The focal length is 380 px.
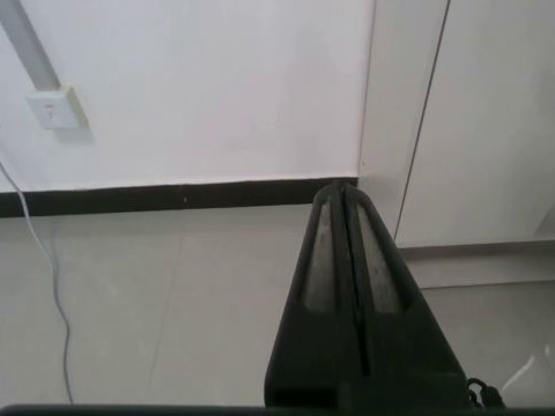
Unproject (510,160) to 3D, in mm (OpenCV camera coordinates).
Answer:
(303, -63, 468)

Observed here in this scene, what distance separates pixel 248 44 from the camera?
61.9 centimetres

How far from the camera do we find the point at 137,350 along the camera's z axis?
639 millimetres

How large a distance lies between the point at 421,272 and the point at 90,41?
673mm

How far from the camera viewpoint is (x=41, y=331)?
0.672m

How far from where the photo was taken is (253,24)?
599 mm

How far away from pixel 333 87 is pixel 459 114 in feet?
0.945

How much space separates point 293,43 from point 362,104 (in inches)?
6.52

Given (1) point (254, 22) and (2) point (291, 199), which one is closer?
(1) point (254, 22)

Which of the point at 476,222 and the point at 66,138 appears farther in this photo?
the point at 66,138

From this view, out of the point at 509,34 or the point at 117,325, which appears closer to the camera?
the point at 509,34

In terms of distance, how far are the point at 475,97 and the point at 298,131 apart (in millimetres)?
365

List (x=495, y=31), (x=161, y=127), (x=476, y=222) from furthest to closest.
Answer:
(x=161, y=127), (x=476, y=222), (x=495, y=31)

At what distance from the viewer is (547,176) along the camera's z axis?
1.610 feet

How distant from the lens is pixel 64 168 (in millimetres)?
763

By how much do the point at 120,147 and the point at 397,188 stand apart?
516 mm

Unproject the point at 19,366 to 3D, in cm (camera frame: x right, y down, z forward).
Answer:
(-41.0, 25.4, 63.5)

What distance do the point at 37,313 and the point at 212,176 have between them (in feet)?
1.280

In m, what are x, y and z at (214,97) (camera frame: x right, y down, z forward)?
(-0.109, -0.193, 0.676)

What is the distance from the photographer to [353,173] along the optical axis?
78.8 centimetres

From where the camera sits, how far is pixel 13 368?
63.4 centimetres

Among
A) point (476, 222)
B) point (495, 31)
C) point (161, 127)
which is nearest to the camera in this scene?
point (495, 31)

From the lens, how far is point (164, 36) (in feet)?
2.004
